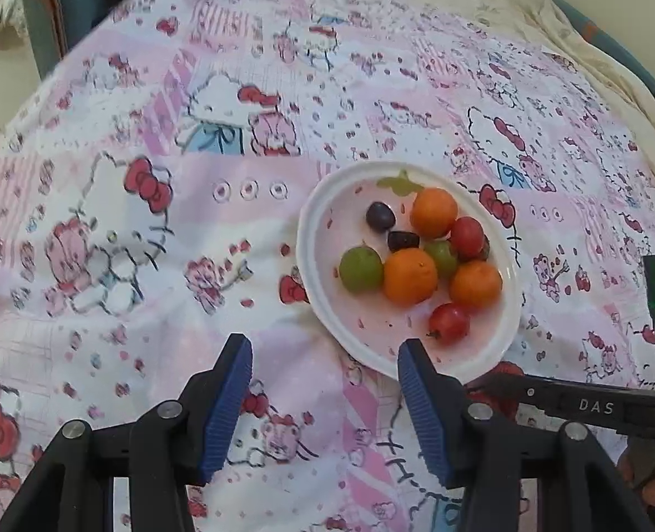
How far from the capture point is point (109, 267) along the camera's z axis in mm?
206

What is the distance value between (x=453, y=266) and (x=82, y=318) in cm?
26.8

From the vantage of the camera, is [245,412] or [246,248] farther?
[246,248]

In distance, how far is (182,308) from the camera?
202mm

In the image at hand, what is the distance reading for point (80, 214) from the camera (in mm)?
203

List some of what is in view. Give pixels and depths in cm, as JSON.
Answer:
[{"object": "patterned bedsheet", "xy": [100, 246], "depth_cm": 20.3}, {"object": "green fruit", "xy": [362, 269], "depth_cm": 24.2}, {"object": "white plate", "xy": [316, 268], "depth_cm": 24.4}]

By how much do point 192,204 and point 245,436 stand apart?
16.8 centimetres

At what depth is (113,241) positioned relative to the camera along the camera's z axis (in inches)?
8.19

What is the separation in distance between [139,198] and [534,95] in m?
0.653

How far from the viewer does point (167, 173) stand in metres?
0.236

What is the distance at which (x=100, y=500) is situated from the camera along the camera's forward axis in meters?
0.051

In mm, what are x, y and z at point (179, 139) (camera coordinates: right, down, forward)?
(-123, -105, 252)

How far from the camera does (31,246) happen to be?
0.183 metres

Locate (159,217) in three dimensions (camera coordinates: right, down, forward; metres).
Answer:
(-0.123, -0.035, 0.226)

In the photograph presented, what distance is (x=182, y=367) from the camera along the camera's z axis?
0.184m

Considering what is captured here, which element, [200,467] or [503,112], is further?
[503,112]

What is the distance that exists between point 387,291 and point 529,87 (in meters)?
0.562

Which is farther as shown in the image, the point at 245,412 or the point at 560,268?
the point at 560,268
